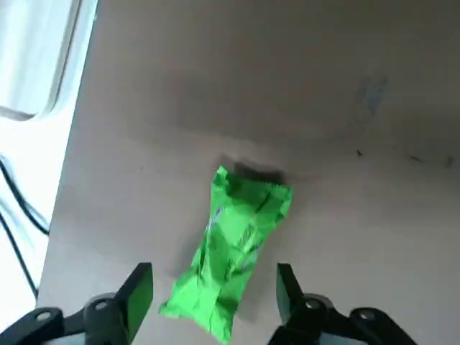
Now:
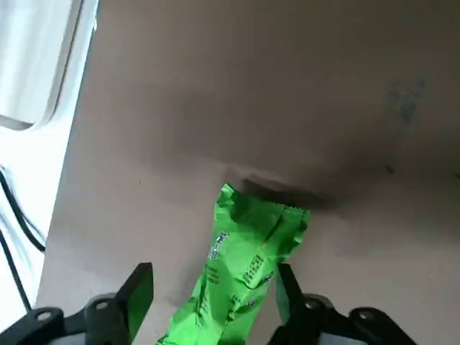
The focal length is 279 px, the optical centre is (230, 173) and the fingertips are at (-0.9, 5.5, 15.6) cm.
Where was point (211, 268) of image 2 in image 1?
[210, 237]
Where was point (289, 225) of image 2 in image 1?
[276, 200]
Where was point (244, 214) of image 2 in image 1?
[237, 192]
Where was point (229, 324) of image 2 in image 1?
[226, 284]
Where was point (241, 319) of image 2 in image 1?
[236, 280]
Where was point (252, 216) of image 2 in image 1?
[244, 193]
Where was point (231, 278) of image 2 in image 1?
[227, 245]
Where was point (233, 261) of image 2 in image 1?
[228, 231]
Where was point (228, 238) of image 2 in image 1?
[224, 212]
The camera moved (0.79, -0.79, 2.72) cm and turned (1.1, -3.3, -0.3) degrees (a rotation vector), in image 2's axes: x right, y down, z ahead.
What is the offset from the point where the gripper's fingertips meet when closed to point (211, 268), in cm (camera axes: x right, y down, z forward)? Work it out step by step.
Match in image 1: (210, 237)
Lens distortion: small
Corrected for the turn = (210, 237) rotated by (-1.1, 3.3, 0.3) degrees = (226, 242)
Parallax in y = 242 - 268 = -26 px
Pixels from centre = 242 - 173 = 69 px
Depth = (focal length * move down - pixels from centre * move ahead) / parallax = (279 * (-0.79) - 69 * 2.72) / (-26) = (-220.41 - 187.68) / (-26) = -408.09 / (-26) = 15.7 cm
Right of the camera = (x - centre x) * depth / focal length = (211 - 230) * 15.7 / 279 = -1.1 cm
Down from the camera = (y - centre y) * depth / focal length = (268 - 173) * 15.7 / 279 = 5.3 cm
Offset = (right, down, depth) - fingertips = (-1.1, 5.3, 15.7) - (-0.9, 5.5, 15.6) = (-0.2, -0.2, 0.1) cm
Between the fingers? yes
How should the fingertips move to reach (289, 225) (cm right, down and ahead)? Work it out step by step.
Match in image 1: (276, 200)
Lens distortion: small
Corrected for the turn = (276, 200) rotated by (-1.1, 3.3, 0.3) degrees = (293, 206)
Parallax in y = 206 - 225 = -19 px
Pixels from centre = 206 - 173 = 33 px
Depth = (focal length * move down - pixels from centre * move ahead) / parallax = (279 * (-0.79) - 33 * 2.72) / (-19) = (-220.41 - 89.76) / (-19) = -310.17 / (-19) = 16.3 cm
Right of the camera = (x - centre x) * depth / focal length = (289 - 230) * 16.3 / 279 = 3.4 cm
Down from the camera = (y - centre y) * depth / focal length = (225 - 173) * 16.3 / 279 = 3.0 cm
Offset = (right, down, depth) - fingertips = (3.4, 3.0, 16.3) - (-0.9, 5.5, 15.6) = (4.3, -2.5, 0.7) cm
Between the fingers? no
